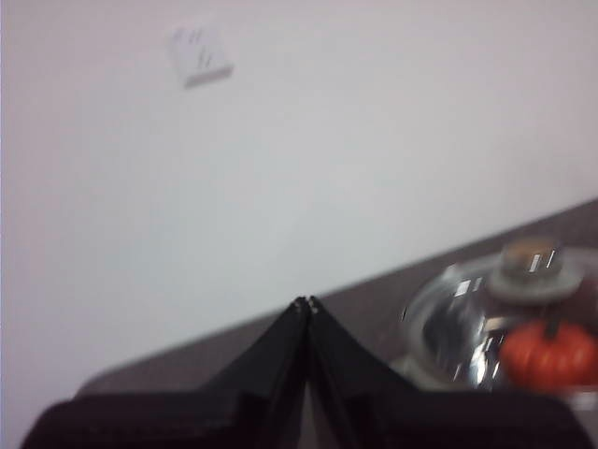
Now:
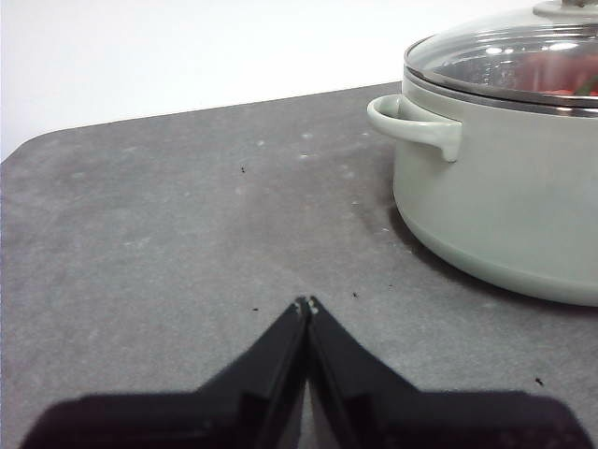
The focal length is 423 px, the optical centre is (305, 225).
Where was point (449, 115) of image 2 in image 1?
hidden
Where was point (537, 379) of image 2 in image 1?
out of view
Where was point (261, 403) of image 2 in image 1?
on the gripper
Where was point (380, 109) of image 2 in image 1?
hidden
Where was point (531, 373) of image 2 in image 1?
out of view
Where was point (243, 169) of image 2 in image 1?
hidden
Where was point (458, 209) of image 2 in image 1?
out of view
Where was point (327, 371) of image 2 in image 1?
on the gripper
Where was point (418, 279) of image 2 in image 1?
out of view
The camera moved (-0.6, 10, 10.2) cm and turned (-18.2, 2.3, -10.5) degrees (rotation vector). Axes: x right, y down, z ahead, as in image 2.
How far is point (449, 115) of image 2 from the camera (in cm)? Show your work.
Same point in image 1: hidden, so can't triangulate
Depth by eye: about 24.9 cm
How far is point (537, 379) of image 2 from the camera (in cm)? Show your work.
Same point in image 1: out of view, so can't triangulate
Depth by eye: about 23.5 cm
